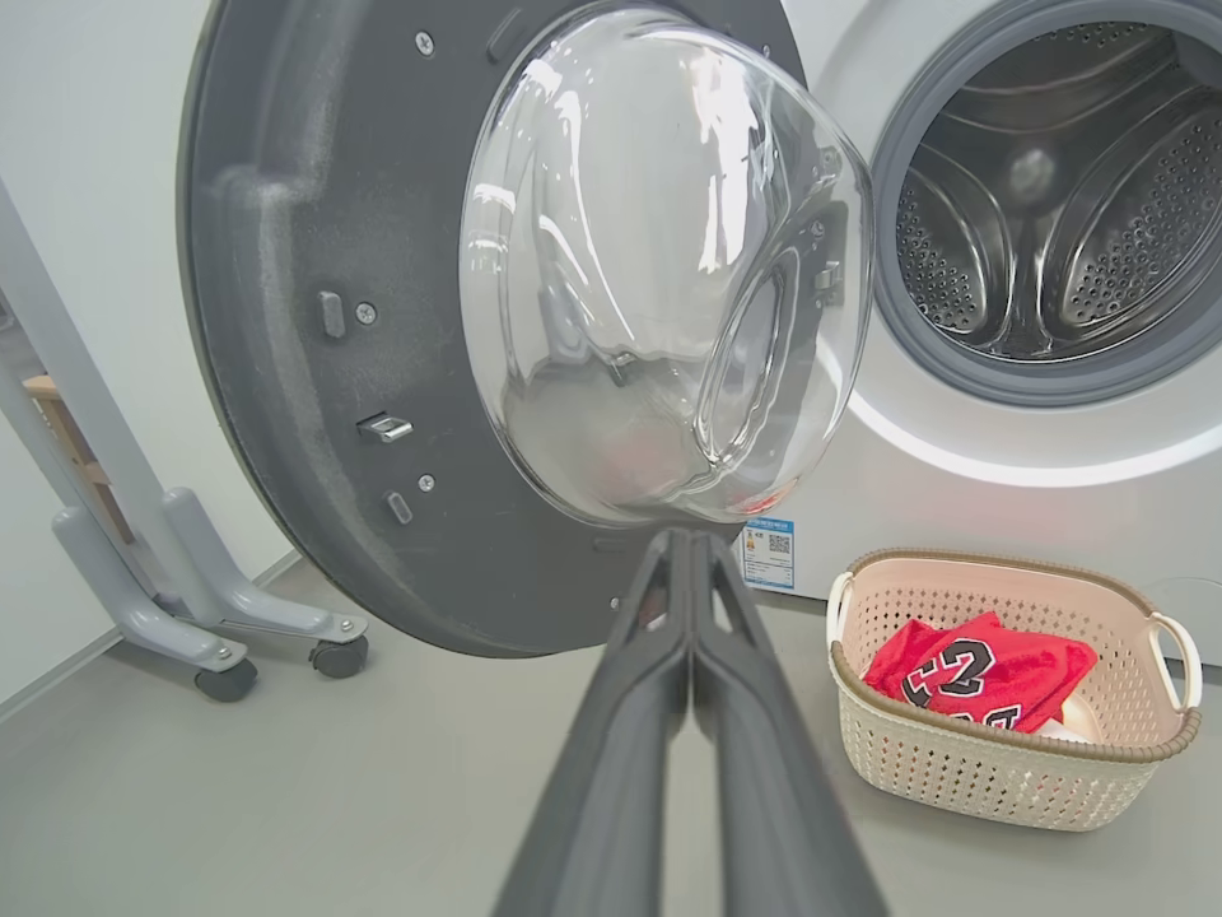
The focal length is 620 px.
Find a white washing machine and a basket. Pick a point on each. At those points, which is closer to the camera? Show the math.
White washing machine: at (1155, 450), depth ≈ 56.8 cm
Basket: at (1087, 791), depth ≈ 49.1 cm
Depths: 49.1 < 56.8
Closer to the camera: basket
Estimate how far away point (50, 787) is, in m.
0.507
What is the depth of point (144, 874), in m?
0.463
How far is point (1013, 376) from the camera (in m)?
0.590
